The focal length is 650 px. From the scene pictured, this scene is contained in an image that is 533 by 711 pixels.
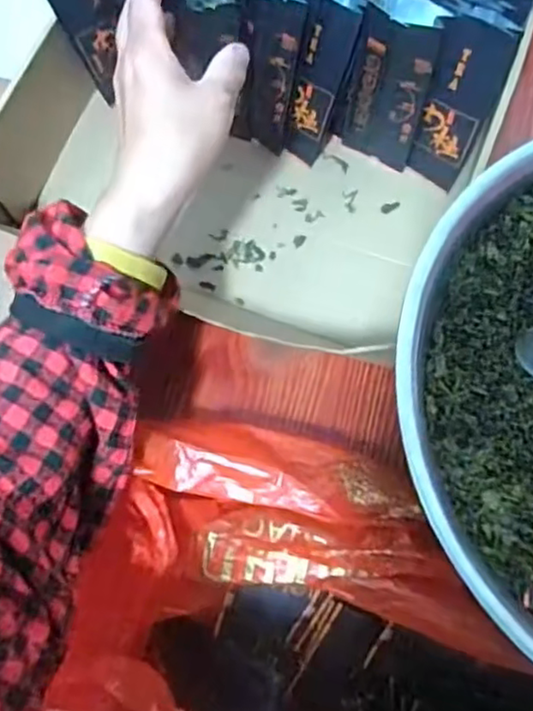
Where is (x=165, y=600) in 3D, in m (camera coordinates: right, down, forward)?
(-0.059, 0.144, 0.399)

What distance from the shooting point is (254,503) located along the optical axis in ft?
1.26

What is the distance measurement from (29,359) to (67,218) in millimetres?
82

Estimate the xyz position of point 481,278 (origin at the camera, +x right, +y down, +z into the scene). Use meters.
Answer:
(0.133, -0.048, 0.397)

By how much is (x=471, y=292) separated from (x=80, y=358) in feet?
0.77

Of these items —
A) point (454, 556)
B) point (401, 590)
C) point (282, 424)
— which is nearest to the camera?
point (454, 556)

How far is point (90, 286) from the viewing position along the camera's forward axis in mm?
329

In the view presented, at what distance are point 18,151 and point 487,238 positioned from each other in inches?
13.03

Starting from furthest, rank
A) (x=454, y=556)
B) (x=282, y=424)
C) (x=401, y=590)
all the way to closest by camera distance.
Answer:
(x=282, y=424), (x=401, y=590), (x=454, y=556)

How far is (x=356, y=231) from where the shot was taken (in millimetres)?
480

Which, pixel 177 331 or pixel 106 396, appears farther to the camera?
pixel 177 331

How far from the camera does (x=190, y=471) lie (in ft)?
1.26

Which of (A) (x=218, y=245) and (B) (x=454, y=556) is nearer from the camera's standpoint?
(B) (x=454, y=556)

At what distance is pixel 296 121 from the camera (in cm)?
47.3

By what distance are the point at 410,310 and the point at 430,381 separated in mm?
56

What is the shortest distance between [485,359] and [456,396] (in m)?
0.03

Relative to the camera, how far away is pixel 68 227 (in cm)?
34.5

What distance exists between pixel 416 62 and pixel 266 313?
7.75 inches

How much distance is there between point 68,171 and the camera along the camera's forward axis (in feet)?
1.77

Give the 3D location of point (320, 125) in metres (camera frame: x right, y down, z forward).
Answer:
(0.040, -0.170, 0.467)

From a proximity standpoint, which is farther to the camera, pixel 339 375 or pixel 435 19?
pixel 339 375

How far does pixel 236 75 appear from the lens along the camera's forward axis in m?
0.38

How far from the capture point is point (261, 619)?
407 mm
